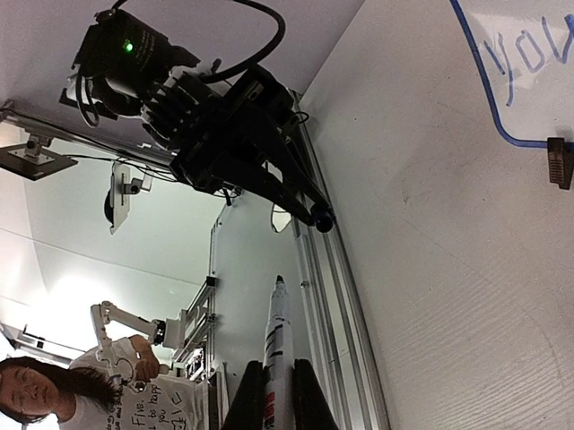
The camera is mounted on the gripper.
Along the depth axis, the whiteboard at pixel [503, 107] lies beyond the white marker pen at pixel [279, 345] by 8 cm.
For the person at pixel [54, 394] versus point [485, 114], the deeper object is the person at pixel [54, 394].
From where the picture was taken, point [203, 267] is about 169 cm away.
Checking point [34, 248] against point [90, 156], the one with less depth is point [90, 156].
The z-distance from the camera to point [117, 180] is 76 cm.
